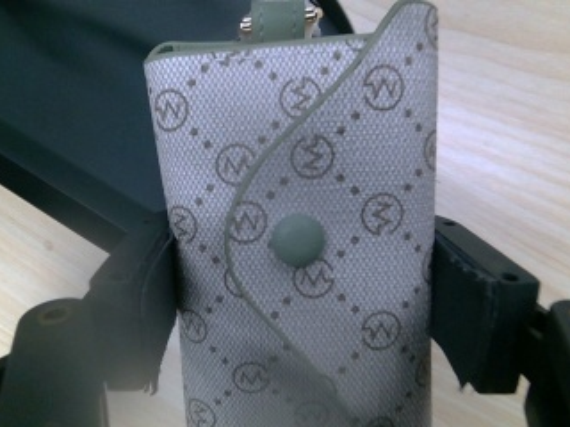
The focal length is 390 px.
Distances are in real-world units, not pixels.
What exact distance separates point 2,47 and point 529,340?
0.27m

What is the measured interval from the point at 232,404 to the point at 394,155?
0.202 ft

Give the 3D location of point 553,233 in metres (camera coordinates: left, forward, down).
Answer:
(-0.117, 0.176, 0.009)

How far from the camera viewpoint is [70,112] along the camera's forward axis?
206mm

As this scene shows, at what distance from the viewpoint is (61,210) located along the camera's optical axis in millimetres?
207

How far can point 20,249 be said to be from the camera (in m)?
0.22

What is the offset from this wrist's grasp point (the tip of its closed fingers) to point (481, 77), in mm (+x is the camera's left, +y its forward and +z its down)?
(-84, 61, -66)

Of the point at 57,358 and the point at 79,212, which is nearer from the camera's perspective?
the point at 57,358

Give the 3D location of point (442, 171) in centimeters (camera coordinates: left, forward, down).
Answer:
(-7.1, 18.1, -1.9)

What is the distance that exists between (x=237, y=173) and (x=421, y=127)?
0.04 meters

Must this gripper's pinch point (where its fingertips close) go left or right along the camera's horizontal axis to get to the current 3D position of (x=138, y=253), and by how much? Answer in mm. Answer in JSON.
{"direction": "left", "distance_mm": 30}

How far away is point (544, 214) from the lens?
176mm

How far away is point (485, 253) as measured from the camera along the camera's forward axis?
77 mm

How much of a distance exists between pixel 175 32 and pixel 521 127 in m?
0.17

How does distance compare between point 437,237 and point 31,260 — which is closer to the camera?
point 437,237

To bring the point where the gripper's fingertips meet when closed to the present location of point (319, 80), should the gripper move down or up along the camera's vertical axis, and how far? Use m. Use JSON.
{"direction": "up", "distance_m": 0.030}

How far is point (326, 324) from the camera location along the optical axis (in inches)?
3.09

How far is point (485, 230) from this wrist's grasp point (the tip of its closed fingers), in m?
0.11

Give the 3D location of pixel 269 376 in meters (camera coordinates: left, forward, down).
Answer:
(0.003, 0.081, 0.034)

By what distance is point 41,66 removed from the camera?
0.21 metres

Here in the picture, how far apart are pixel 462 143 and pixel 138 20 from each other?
0.17 metres

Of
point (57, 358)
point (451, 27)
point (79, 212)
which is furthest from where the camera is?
point (79, 212)

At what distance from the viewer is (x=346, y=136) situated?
0.07 metres

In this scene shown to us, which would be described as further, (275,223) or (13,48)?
(13,48)

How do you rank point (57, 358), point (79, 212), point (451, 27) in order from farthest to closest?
point (79, 212) > point (451, 27) > point (57, 358)

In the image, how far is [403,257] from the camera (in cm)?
7.7
